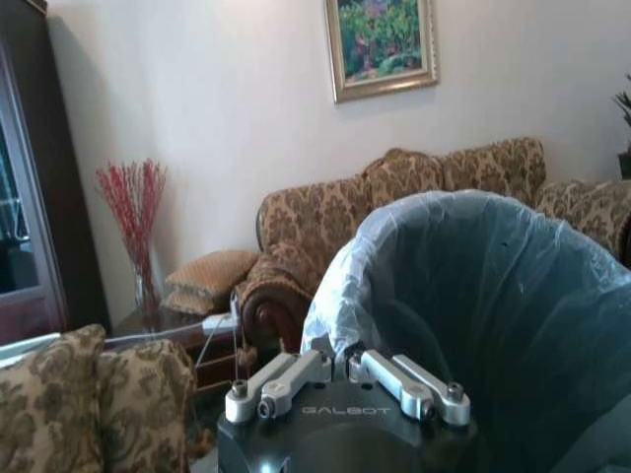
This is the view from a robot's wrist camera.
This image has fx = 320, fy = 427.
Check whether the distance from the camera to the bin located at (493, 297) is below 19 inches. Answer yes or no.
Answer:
Yes.
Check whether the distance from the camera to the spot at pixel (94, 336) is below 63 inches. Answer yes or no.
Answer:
Yes.
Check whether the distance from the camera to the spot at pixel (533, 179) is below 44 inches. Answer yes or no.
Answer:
No.
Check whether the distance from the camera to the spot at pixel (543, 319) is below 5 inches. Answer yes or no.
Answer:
No.
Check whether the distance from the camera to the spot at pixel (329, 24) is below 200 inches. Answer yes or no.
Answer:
Yes.
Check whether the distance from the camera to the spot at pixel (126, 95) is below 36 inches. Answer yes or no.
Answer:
No.
